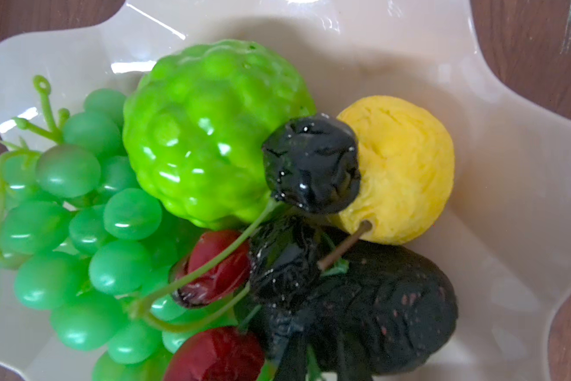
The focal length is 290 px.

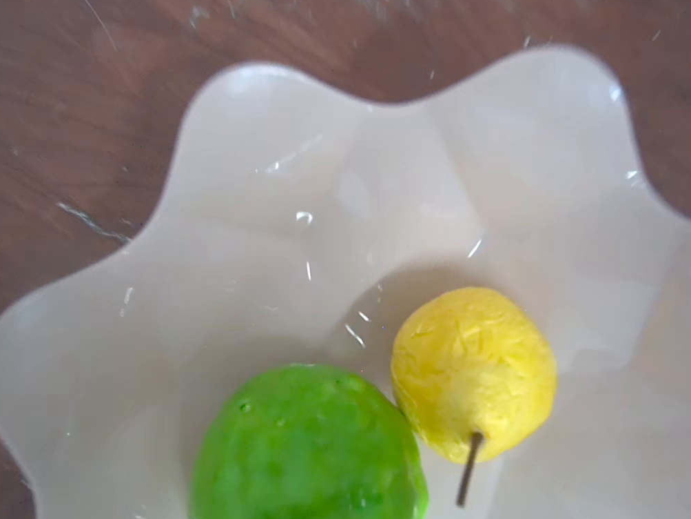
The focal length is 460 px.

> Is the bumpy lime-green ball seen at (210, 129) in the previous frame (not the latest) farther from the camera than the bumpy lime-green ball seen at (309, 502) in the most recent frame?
No.
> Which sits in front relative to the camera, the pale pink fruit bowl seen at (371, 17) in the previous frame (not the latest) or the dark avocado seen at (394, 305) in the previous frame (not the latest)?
The dark avocado.
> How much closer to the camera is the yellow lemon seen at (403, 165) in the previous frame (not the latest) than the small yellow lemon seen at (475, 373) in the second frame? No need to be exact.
45 mm.
